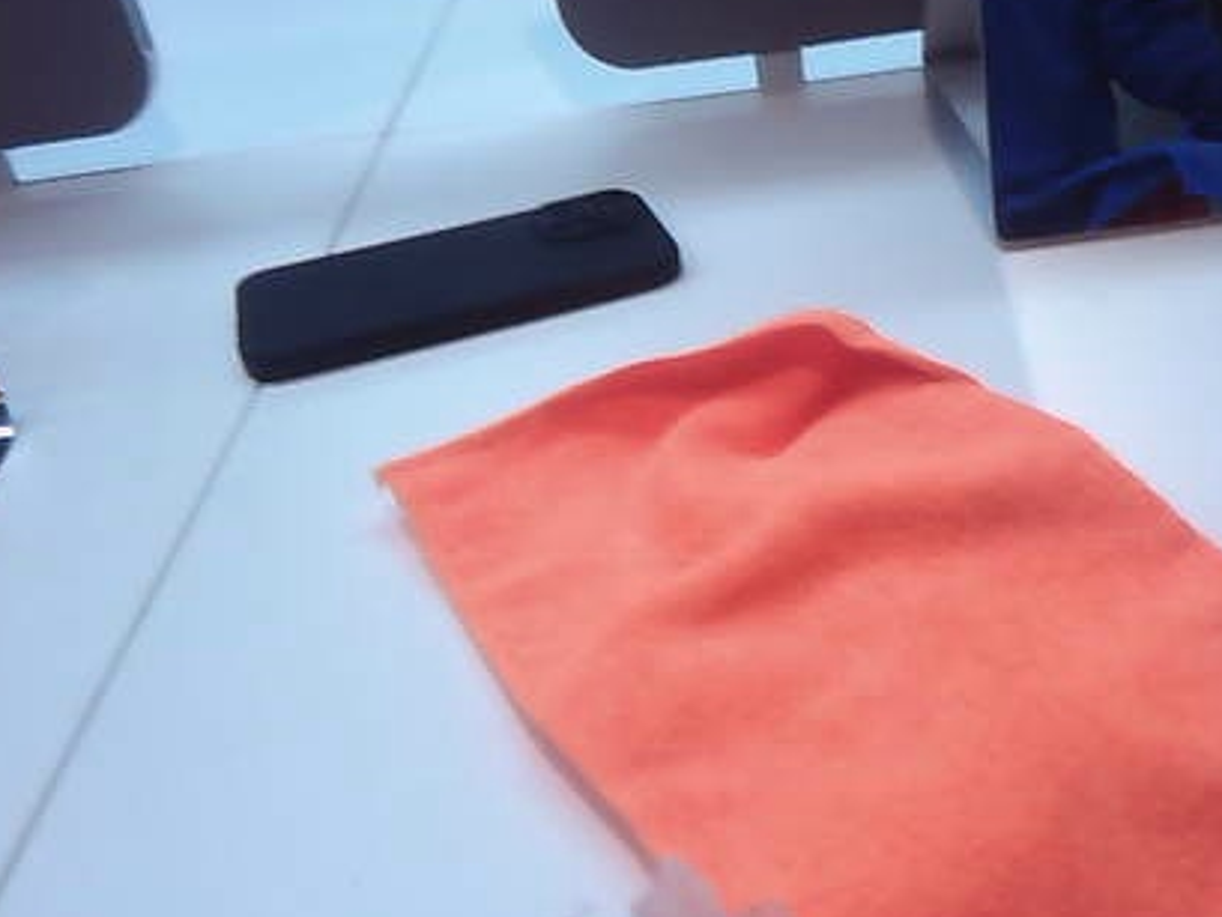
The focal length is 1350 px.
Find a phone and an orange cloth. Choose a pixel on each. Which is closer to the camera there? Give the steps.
Phone: at (345, 309), depth ≈ 49.6 cm
Orange cloth: at (1175, 885), depth ≈ 24.2 cm
Depths: 24.2 < 49.6
Answer: orange cloth
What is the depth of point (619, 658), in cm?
30.7
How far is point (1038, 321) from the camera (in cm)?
44.5
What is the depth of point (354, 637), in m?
0.349
